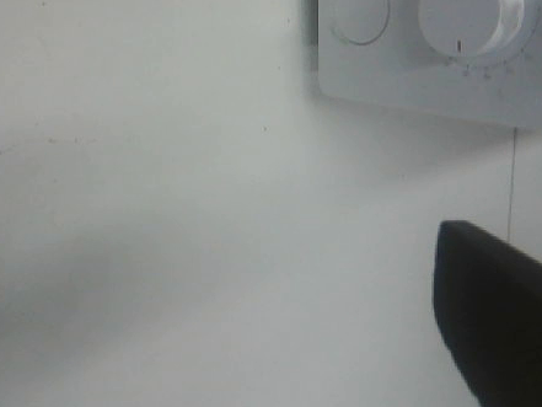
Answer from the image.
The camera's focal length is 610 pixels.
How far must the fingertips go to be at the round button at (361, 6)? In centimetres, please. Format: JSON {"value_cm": 21.9}
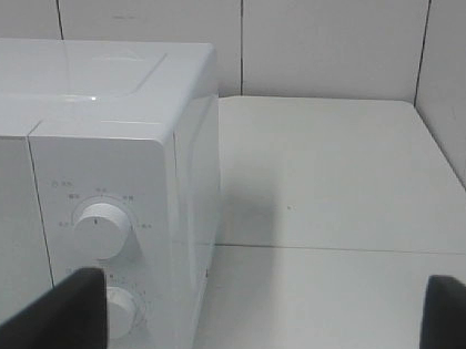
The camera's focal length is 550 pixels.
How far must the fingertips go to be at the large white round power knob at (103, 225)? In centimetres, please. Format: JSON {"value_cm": 29.0}
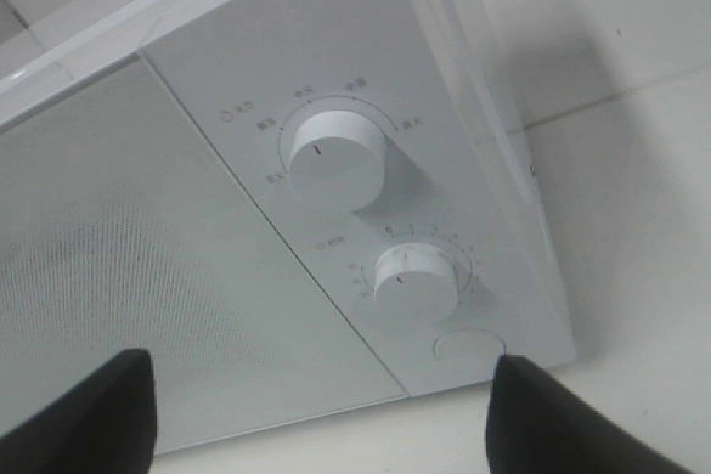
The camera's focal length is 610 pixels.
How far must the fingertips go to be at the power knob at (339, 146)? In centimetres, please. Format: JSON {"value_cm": 11.7}
